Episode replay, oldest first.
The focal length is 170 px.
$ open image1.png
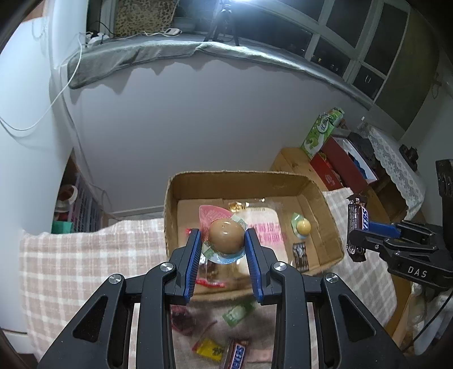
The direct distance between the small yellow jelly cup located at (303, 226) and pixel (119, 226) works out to 31.0cm.
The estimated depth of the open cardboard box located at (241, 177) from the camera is 27.7cm.
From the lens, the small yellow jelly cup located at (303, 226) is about 28.2cm away.
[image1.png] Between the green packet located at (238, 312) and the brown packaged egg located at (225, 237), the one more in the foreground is the brown packaged egg.
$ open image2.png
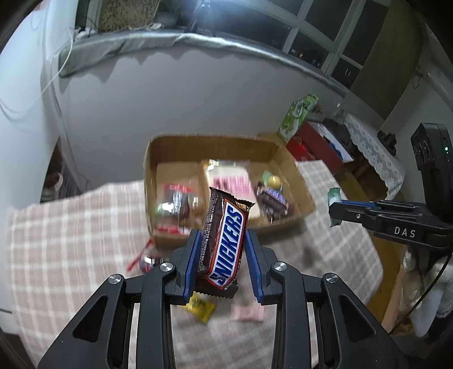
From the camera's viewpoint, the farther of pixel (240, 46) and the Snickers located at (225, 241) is pixel (240, 46).
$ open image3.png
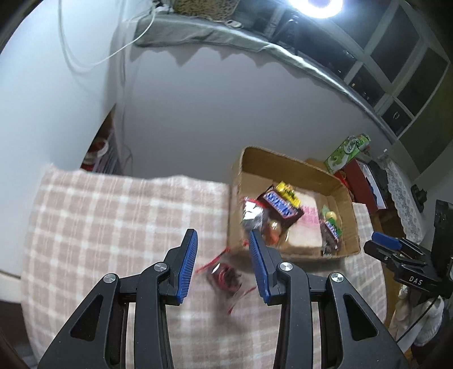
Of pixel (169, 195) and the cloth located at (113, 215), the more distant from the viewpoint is pixel (169, 195).
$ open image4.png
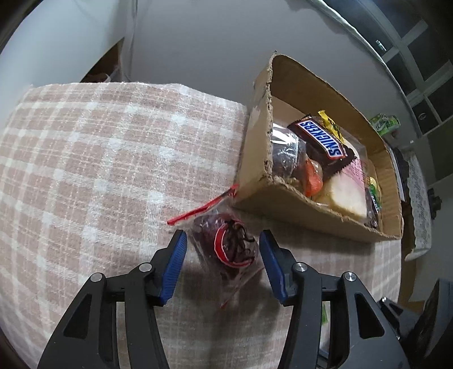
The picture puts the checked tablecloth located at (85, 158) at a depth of 11.2cm.
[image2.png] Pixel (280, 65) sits 59.4cm from the camera.
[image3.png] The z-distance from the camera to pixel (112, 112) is 53.2cm.
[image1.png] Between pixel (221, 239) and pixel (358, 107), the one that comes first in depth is pixel (221, 239).
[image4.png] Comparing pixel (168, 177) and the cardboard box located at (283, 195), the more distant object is pixel (168, 177).
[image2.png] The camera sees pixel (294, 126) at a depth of 85.8cm.
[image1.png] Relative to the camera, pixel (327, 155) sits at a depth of 76.1cm.
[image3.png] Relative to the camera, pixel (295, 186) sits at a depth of 34.6cm.
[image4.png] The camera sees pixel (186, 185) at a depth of 13.6cm.
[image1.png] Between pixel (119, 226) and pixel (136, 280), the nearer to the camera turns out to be pixel (136, 280).
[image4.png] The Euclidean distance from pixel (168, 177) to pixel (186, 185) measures 1.6cm.
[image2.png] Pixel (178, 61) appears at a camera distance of 45.7cm.
